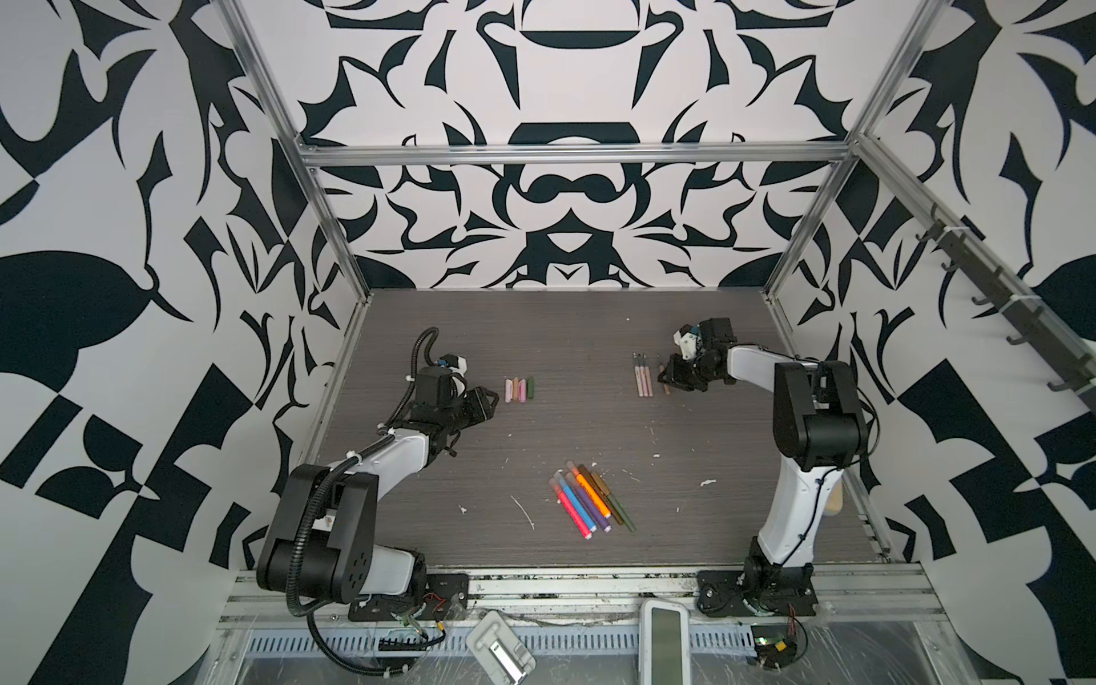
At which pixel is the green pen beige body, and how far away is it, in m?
(637, 371), 1.046 m
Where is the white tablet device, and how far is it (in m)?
(665, 624), 0.688 m
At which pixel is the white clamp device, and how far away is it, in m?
(492, 634), 0.700 m
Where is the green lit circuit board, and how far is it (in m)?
(774, 648), 0.711 m
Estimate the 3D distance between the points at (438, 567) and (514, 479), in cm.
20.9
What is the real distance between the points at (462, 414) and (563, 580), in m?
0.350
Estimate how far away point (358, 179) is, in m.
1.014
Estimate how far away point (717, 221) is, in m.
1.115
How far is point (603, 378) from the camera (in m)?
1.039
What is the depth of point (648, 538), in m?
0.819
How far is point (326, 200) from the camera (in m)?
1.041
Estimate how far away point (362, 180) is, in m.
1.013
